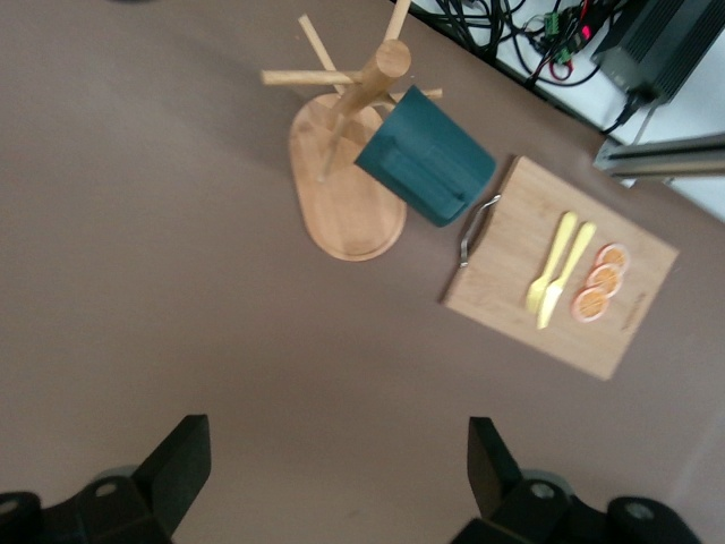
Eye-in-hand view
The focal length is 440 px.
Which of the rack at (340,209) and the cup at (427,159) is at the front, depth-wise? the cup
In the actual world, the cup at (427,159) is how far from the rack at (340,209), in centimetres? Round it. 26 cm
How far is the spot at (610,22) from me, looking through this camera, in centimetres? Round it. 62 cm
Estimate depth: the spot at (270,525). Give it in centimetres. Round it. 66 cm
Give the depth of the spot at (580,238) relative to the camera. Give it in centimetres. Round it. 66 cm
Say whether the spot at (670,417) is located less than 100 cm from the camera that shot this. yes
